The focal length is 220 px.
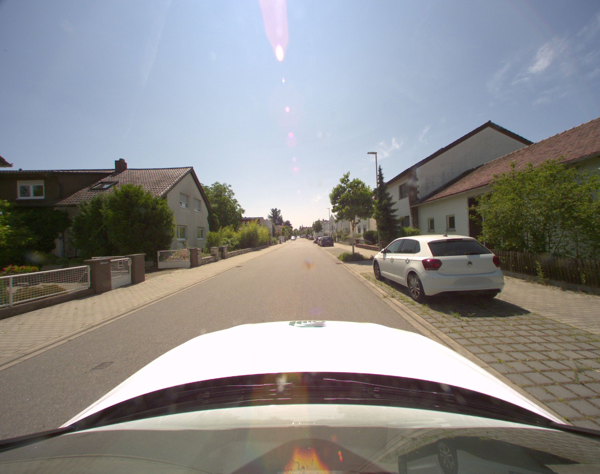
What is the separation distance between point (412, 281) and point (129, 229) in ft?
47.2

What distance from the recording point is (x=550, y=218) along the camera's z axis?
235 inches

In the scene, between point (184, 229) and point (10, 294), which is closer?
point (10, 294)

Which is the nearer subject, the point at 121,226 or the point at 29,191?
the point at 121,226

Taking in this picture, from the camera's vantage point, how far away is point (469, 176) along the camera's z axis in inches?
589

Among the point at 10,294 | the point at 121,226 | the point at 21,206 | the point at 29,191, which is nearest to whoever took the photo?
the point at 10,294

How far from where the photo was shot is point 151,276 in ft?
32.8

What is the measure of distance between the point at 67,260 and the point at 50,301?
11.9m

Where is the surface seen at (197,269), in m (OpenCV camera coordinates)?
(-5.57, 1.73, 11.76)

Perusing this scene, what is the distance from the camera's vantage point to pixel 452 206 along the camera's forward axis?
1380cm

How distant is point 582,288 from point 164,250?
59.5 ft

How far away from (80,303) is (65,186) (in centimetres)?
1626

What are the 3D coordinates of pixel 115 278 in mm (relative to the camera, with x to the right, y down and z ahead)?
(-6280, 1400, 7463)

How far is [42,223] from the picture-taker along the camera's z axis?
14871 mm

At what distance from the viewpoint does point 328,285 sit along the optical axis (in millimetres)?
6861

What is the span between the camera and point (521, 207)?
616 centimetres

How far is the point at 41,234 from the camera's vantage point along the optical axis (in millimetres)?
14887

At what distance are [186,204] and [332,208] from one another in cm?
1448

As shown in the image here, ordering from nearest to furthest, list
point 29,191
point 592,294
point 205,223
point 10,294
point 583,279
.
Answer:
point 592,294 < point 583,279 < point 10,294 < point 29,191 < point 205,223

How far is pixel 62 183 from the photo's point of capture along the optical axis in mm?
15838

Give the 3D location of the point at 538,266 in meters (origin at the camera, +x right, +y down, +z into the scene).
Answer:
(6.24, 0.80, 5.99)

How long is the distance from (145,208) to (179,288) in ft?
27.6

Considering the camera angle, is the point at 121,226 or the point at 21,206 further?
the point at 21,206
